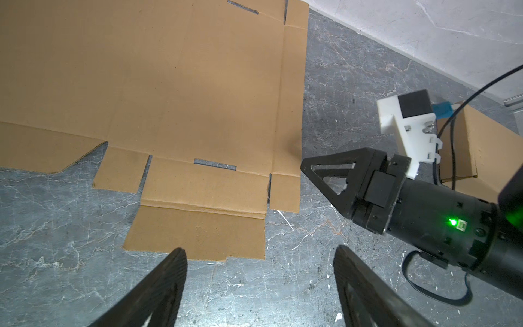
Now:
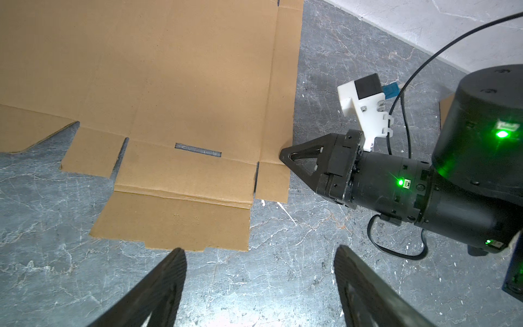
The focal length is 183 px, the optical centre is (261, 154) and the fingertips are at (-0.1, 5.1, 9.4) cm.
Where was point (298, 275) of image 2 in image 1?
[294, 279]
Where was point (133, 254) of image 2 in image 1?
[137, 253]
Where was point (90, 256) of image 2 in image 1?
[96, 254]
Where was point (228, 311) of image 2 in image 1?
[226, 312]
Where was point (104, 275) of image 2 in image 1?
[108, 272]
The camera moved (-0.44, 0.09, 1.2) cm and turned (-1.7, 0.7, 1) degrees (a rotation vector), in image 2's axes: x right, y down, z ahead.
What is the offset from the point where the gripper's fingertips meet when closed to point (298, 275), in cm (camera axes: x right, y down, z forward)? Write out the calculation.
Same point in image 1: (294, 279)
Lens distortion: small
Without the rotation = (294, 279) rotated by (1.7, -0.7, -1) degrees = (293, 270)
Shift in x = 293 - 298 = -5 px, too small to triangulate
Depth by eye ~ 24.4 cm
Right of the camera ~ 5.0 cm
Down from the camera ~ 15.0 cm
Offset = (right, down, depth) - fingertips = (5.0, 15.0, 24.4) - (-0.1, 5.1, 9.4) = (5.1, 9.9, 15.0) cm
Between the fingers? no
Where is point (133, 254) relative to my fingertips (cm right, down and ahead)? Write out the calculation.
Same point in image 1: (137, 253)
Lens distortion: small
Without the rotation = (137, 253) rotated by (1.7, -0.7, -1) degrees = (137, 249)
Shift in y = 249 - 254 = -5 px, too small to triangulate
Depth by eye ~ 19.6 cm
Right of the camera ~ -13.6 cm
Down from the camera ~ 10.0 cm
Offset = (right, down, depth) - fingertips = (-13.6, 10.0, 19.6) - (-0.1, 5.1, 9.4) = (-13.5, 4.9, 10.2) cm
Between the fingers? no
